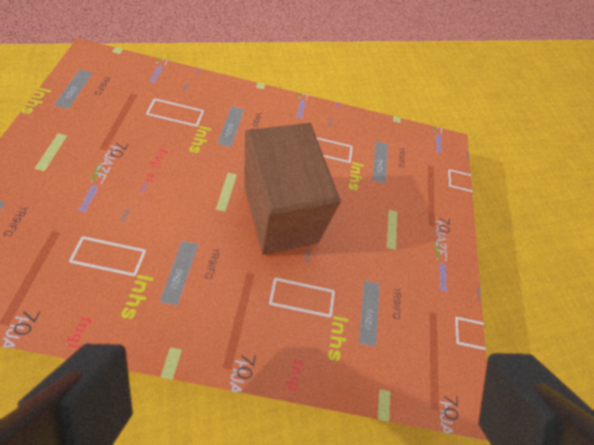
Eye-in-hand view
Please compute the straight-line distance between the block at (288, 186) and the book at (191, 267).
~4.9 cm
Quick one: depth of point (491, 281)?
~16.9 cm
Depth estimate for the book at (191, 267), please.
~12.2 cm
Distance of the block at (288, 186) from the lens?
~10.1 cm
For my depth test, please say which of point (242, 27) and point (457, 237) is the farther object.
point (242, 27)
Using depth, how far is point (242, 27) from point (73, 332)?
~148.2 cm
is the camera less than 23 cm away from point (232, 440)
yes
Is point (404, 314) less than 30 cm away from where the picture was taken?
yes
